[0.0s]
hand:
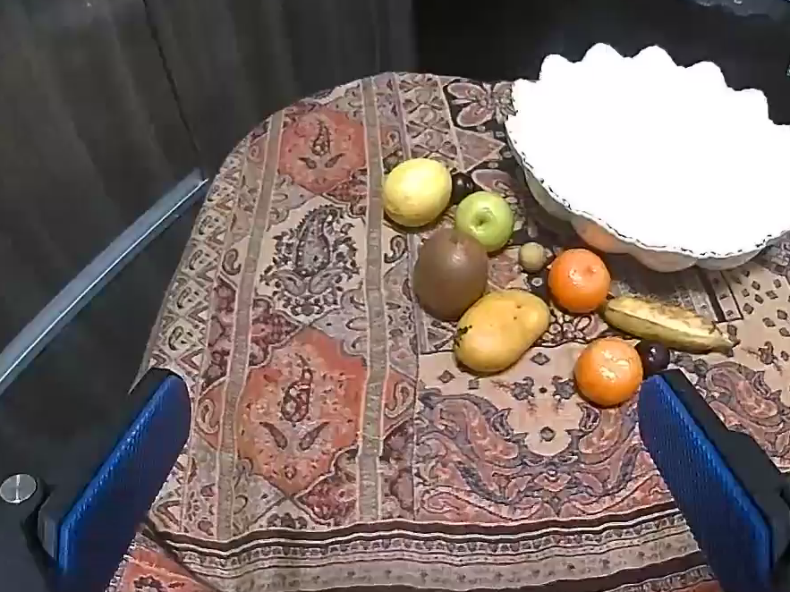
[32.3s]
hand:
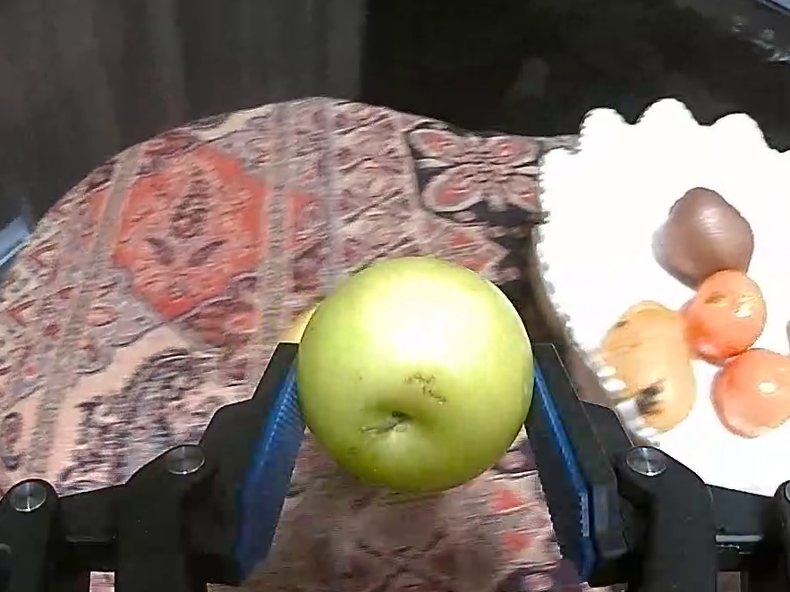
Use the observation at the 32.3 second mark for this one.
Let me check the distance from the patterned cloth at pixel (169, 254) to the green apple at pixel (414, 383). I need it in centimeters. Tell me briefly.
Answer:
23.7 cm or so.
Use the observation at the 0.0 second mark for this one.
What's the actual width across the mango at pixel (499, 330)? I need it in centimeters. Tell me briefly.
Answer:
Maybe 4.8 cm.
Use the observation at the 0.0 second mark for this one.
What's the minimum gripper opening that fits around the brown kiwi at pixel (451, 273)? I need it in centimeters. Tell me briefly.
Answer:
Probably around 5.9 cm.
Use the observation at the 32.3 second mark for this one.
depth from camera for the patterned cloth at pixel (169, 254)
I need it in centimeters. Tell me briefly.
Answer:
28.4 cm, roughly.
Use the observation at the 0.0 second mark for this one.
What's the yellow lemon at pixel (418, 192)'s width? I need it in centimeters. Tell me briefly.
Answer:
5.7 cm or so.
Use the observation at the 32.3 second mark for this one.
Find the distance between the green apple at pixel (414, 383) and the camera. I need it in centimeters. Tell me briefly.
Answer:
8.9 cm, roughly.
